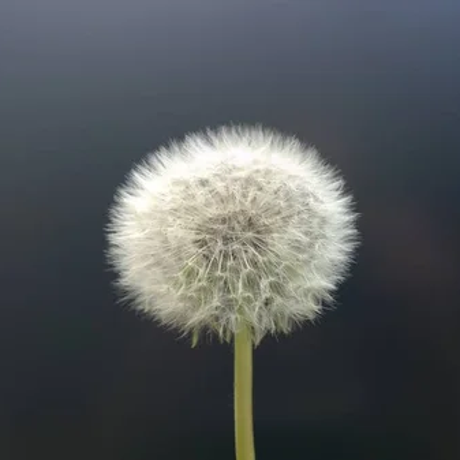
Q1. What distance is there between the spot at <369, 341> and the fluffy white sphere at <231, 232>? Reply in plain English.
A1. The estimated distance from the fluffy white sphere at <231, 232> to the spot at <369, 341> is 56 mm.

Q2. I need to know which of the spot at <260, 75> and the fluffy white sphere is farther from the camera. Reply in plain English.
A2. Ranking the spot at <260, 75> and the fluffy white sphere by depth, the farther comes out as the spot at <260, 75>.

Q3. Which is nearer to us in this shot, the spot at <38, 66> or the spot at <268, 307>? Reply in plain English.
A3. Between the spot at <38, 66> and the spot at <268, 307>, the lens is nearest to the spot at <268, 307>.

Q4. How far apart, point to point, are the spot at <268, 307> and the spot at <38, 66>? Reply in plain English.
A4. Straight-line distance, the spot at <268, 307> to the spot at <38, 66>: 82 mm.

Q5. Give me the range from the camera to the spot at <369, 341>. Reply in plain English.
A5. The spot at <369, 341> is at a depth of 160 mm.

